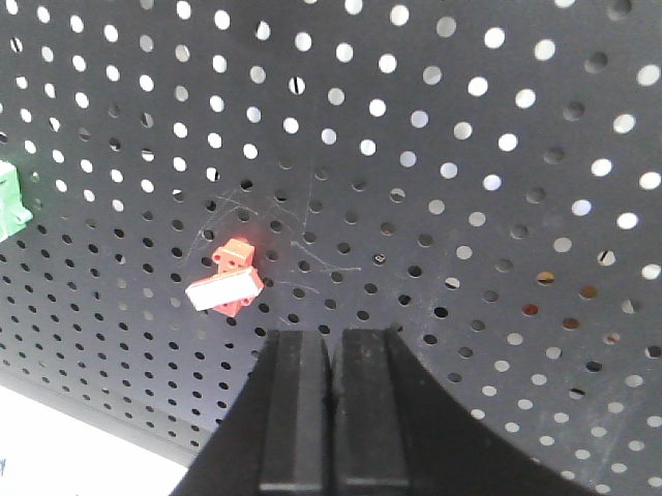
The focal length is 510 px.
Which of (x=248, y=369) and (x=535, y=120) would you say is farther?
(x=248, y=369)

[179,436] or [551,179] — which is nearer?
[551,179]

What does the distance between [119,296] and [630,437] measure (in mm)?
261

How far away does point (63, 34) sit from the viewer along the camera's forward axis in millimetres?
220

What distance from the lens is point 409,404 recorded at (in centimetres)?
8.1

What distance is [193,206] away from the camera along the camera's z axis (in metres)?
0.241

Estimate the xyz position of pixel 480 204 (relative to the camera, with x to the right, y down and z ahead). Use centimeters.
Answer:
(5.8, -1.1, 19.8)

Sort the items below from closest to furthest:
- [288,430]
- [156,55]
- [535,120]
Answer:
[288,430] < [535,120] < [156,55]

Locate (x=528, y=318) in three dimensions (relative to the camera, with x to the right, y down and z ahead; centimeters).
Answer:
(8.2, 3.6, 21.4)

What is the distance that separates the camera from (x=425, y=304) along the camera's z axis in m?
0.227

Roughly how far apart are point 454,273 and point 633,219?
68 mm

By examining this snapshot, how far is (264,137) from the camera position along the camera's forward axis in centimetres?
21.4

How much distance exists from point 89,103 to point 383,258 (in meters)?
0.149

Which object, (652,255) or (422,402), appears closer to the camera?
(422,402)

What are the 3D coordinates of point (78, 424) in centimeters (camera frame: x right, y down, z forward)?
(-17.7, 13.5, 36.2)

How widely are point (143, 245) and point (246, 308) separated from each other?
0.062 meters

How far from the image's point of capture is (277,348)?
0.333 ft

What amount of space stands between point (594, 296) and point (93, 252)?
242mm

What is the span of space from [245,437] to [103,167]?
0.673ft

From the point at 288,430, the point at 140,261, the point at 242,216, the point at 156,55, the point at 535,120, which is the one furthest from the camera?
the point at 140,261

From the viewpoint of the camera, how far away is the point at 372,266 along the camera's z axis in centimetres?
22.6

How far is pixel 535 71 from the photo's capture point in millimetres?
172

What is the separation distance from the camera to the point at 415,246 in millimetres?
215
